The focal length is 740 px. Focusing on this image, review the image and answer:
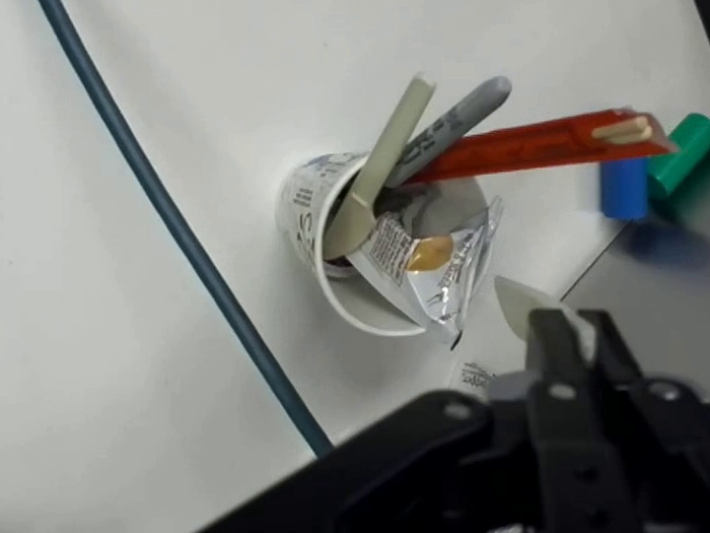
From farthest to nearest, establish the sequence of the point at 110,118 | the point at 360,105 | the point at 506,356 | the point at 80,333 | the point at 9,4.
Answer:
the point at 506,356, the point at 360,105, the point at 80,333, the point at 9,4, the point at 110,118

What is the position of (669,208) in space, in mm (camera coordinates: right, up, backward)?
(223, 41, -508)

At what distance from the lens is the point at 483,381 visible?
503mm

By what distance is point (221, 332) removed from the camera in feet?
1.400

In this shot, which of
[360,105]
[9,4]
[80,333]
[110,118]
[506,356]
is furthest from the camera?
[506,356]

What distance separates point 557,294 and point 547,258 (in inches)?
1.19

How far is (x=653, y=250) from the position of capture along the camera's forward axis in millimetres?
488

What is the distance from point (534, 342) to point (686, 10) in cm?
44.9

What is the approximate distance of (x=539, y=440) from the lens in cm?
10.4

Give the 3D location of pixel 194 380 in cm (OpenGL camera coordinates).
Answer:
(-8.9, -6.4, -42.6)

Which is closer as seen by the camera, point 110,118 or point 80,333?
point 110,118

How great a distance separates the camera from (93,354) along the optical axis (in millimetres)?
403

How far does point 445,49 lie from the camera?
17.50 inches

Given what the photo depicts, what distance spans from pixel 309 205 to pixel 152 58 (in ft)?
0.377

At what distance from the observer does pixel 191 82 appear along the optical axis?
15.60 inches

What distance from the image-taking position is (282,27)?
0.408 m

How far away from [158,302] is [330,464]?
12.61 inches

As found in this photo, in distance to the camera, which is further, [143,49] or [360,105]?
[360,105]

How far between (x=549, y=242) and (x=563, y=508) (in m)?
0.432

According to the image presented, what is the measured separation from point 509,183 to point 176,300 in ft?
0.722

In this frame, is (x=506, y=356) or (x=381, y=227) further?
(x=506, y=356)

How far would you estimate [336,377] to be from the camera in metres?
0.459

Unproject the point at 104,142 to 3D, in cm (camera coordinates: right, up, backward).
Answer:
(-12.3, 6.1, -38.5)
